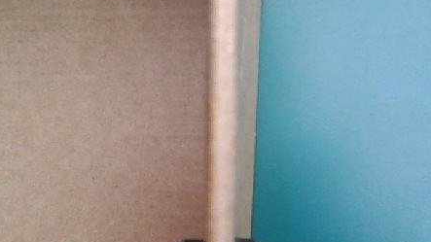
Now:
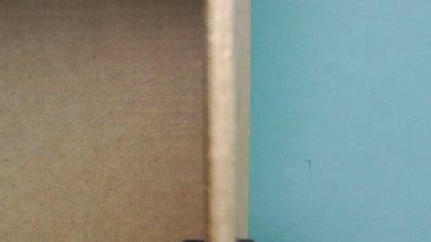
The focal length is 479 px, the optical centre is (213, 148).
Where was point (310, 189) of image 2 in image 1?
[429, 126]
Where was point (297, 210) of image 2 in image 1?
[388, 178]
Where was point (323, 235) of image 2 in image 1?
out of view
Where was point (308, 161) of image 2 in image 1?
out of view
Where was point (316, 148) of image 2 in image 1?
out of view
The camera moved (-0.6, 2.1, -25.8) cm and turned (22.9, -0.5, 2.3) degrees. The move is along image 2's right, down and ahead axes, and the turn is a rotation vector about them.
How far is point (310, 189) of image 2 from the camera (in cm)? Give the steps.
Match in image 1: (429, 126)
Lens distortion: small
Corrected for the turn = (429, 126) rotated by (-22.9, 0.5, -2.3) degrees = (450, 315)
Shift in x = 450 − 310 = 140 px
Pixels from centre = 450 − 213 = 237 px
Depth = (focal length × move right − pixels from centre × move ahead) ÷ shift = (479 × (-0.6) − 237 × (-25.8)) ÷ 140 = (-287.4 − (-6114.6)) ÷ 140 = 5827.2 ÷ 140 = 41.6 cm
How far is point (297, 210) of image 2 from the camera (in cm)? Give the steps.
Match in image 1: (388, 178)
Lens distortion: small
Corrected for the turn = (388, 178) rotated by (-22.9, 0.5, -2.3) degrees = (418, 379)
Shift in y = 379 − 210 = 169 px
Pixels from centre = 379 − 148 = 231 px
Depth = (focal length × move down − pixels from centre × move ahead) ÷ shift = (479 × 2.1 − 231 × (-25.8)) ÷ 169 = (1005.9 − (-5959.8)) ÷ 169 = 6965.7 ÷ 169 = 41.2 cm
